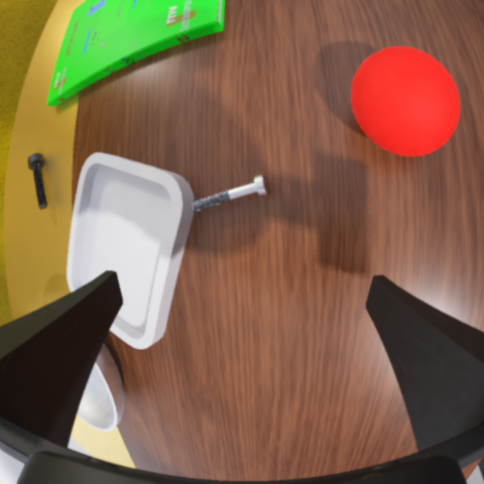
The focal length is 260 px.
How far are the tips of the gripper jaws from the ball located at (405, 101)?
9.1 cm.

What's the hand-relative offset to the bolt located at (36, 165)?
Left: 20.9 cm, up: 5.3 cm, forward: 12.4 cm.

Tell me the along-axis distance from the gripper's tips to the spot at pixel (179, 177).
6.1 cm.

